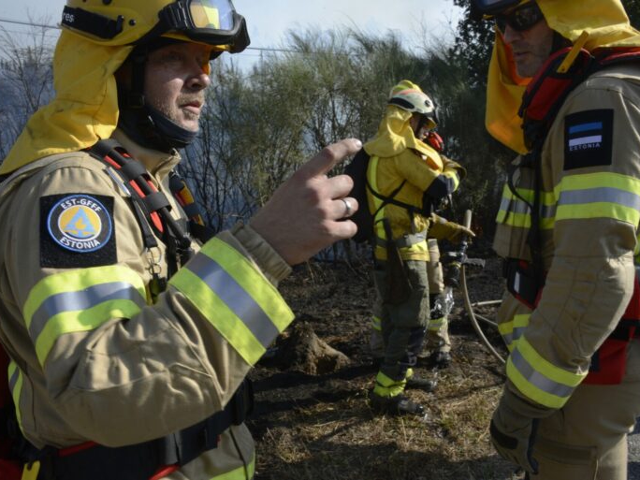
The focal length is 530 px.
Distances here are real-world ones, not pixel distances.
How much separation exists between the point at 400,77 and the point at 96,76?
9463 mm

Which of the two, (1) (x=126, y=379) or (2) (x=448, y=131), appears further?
(2) (x=448, y=131)

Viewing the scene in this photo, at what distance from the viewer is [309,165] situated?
3.82ft

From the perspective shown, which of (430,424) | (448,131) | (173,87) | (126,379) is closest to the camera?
(126,379)

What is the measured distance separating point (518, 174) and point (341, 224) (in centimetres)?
127

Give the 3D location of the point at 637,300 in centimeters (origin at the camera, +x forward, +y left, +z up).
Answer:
(189, -112, -21)

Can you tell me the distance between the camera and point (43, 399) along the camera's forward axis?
132 cm

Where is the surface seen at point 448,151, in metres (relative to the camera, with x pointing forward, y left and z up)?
(10.95, -2.64, 1.82)

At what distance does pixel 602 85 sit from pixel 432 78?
9.91m

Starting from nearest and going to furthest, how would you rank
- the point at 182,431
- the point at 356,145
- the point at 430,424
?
1. the point at 356,145
2. the point at 182,431
3. the point at 430,424

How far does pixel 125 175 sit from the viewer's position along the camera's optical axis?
147 centimetres

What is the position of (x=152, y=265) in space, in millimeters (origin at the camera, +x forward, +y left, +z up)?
(1369, 428, -65)

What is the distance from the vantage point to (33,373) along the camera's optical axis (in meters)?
1.32

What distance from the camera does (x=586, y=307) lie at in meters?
1.73

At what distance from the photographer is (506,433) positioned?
1956 millimetres

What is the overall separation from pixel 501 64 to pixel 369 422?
112 inches

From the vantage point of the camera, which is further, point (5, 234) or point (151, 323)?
point (5, 234)

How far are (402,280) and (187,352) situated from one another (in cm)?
363

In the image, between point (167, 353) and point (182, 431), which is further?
point (182, 431)

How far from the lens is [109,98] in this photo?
1543 mm

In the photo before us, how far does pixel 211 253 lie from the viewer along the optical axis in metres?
1.10

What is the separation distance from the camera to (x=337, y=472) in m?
3.59

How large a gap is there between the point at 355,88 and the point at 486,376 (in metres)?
6.23
